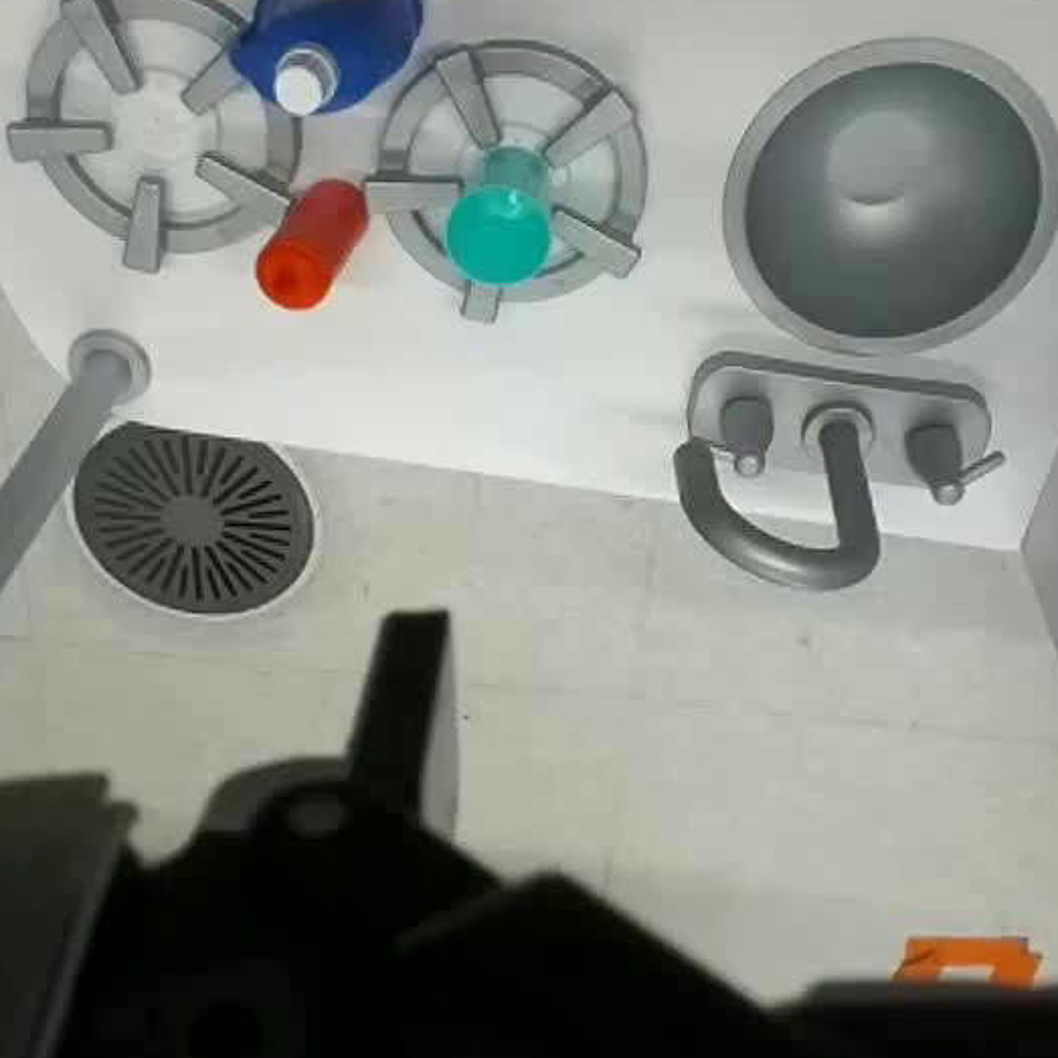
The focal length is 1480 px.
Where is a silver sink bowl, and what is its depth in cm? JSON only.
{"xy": [897, 164], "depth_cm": 72.4}
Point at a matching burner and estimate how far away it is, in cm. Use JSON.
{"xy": [510, 94], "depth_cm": 69.5}
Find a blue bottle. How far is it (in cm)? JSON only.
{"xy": [322, 47], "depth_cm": 59.0}
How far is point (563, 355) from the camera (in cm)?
77.1
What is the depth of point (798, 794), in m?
1.46
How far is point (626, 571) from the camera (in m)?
1.33
